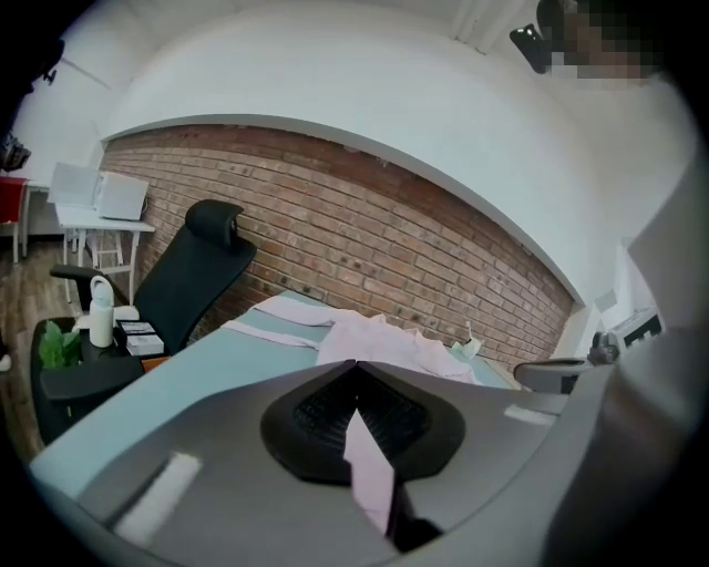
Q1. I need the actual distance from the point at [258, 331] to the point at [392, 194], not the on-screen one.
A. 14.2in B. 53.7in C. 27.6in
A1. C. 27.6in

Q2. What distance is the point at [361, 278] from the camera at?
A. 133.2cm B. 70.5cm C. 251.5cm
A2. B. 70.5cm

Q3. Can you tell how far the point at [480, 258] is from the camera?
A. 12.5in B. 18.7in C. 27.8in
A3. C. 27.8in

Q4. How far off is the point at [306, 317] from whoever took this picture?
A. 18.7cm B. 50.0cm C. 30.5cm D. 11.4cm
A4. B. 50.0cm

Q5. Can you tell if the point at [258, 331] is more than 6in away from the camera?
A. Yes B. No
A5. A. Yes

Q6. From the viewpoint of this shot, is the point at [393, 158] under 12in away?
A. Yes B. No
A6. B. No

